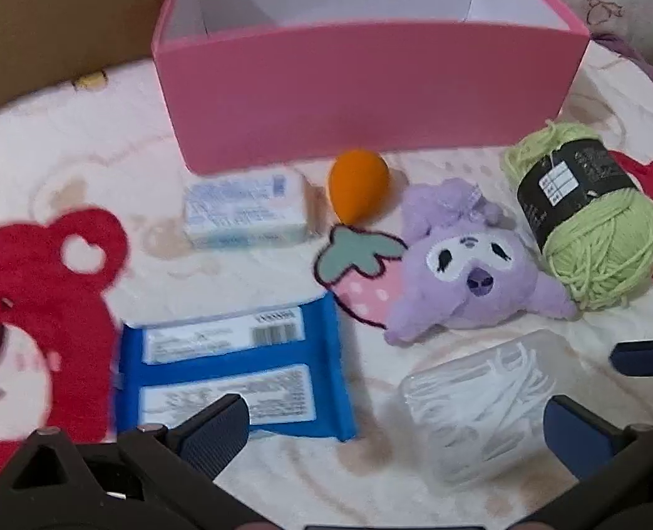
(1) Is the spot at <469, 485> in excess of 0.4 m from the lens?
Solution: No
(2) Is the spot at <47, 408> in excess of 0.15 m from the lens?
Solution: Yes
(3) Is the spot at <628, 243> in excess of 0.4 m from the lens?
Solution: No
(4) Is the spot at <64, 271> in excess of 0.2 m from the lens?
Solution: Yes
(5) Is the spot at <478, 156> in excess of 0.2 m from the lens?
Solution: Yes
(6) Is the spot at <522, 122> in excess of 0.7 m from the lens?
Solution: No
